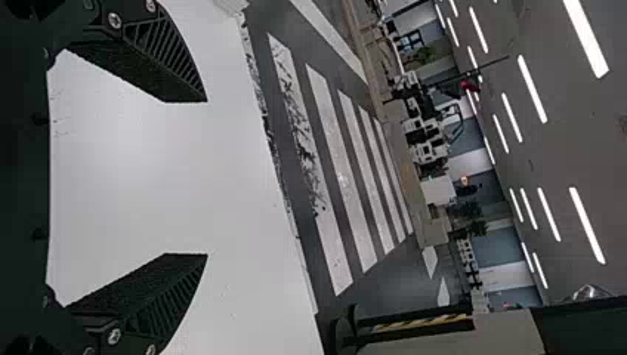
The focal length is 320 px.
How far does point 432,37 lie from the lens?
1391.9 centimetres

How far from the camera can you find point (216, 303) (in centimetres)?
41.7

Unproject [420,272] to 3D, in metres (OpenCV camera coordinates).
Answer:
(1.769, 1.679, 5.550)

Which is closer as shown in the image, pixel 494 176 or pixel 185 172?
pixel 185 172

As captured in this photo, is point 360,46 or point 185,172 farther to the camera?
point 360,46

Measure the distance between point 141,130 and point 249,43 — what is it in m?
2.25

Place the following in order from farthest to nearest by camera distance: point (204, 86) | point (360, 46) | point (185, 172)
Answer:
point (360, 46) > point (204, 86) > point (185, 172)

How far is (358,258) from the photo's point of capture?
3.10m

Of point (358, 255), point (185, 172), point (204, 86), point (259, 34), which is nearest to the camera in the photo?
point (185, 172)

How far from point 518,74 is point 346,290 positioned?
5.81m

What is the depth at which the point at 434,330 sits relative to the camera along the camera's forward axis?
198.1 centimetres

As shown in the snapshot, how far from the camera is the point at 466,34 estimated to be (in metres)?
9.80

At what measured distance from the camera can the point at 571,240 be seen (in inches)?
244.92

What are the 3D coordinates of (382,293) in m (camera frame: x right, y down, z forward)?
(0.672, 1.241, 3.381)

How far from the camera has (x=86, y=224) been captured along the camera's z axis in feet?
1.01

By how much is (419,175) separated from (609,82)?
616.8 centimetres

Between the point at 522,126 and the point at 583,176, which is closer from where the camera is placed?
the point at 583,176

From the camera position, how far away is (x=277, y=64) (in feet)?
9.05

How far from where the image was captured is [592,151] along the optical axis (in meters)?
4.10

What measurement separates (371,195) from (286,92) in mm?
2006

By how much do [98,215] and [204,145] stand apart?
0.20 metres

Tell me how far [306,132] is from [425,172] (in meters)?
7.58

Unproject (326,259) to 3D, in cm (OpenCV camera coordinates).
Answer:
(5.7, 63.8, 245.4)
